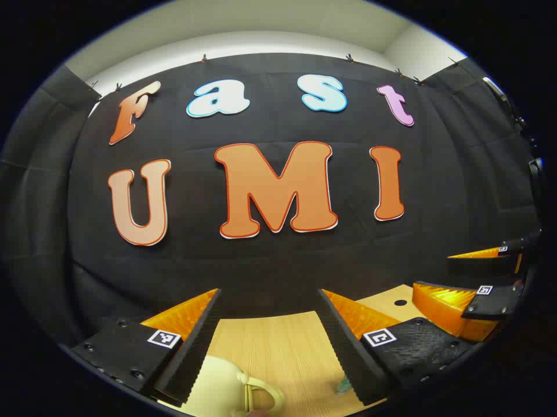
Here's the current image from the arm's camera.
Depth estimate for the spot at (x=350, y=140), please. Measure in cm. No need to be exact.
62

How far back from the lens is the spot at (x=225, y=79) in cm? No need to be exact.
57

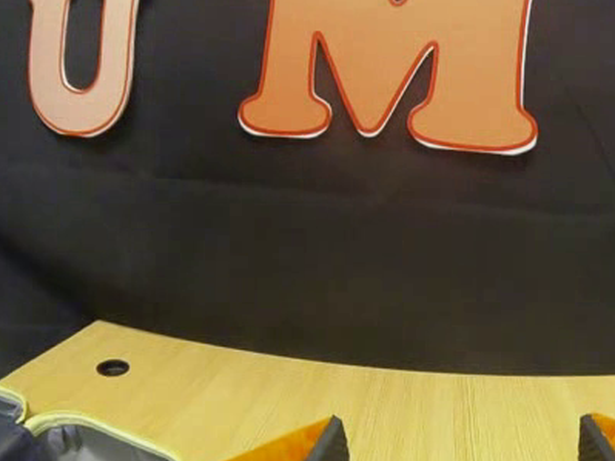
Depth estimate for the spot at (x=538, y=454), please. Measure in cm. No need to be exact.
48

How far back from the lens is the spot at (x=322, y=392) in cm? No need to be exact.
65

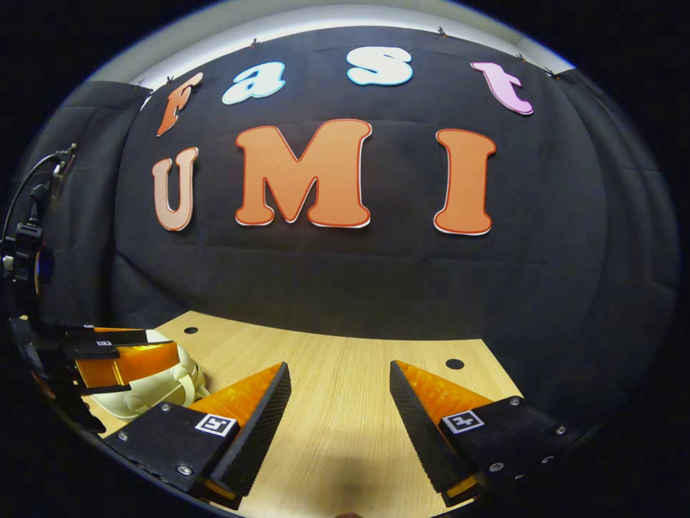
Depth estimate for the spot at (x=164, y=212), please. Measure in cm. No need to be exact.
61

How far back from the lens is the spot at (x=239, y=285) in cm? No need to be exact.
65

